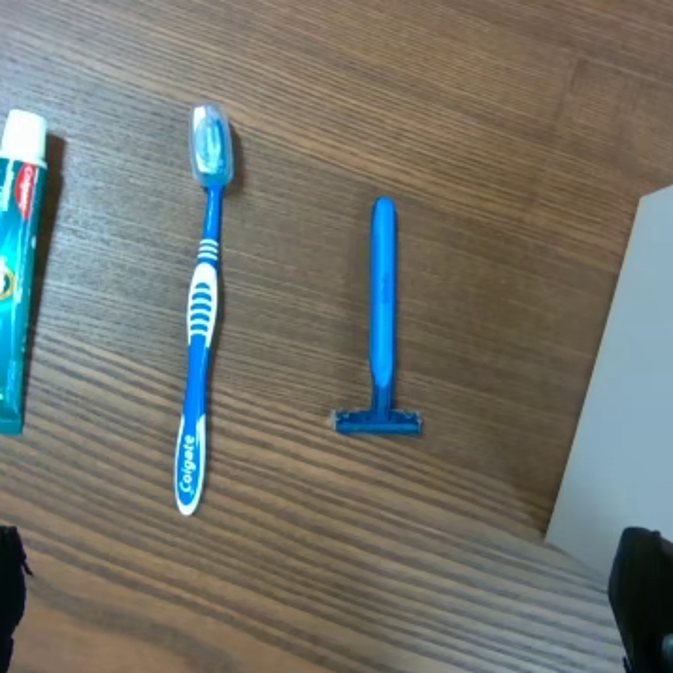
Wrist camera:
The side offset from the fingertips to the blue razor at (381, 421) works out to 29 millimeters right.
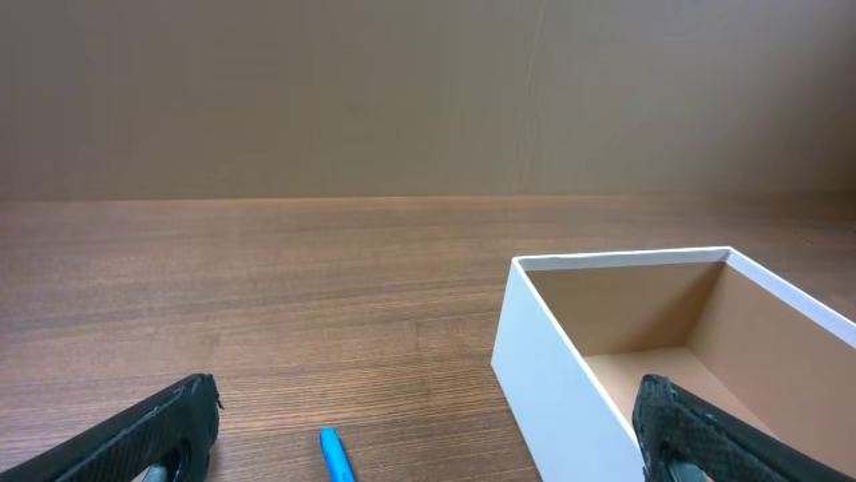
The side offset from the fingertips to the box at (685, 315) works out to 216 millimeters right.
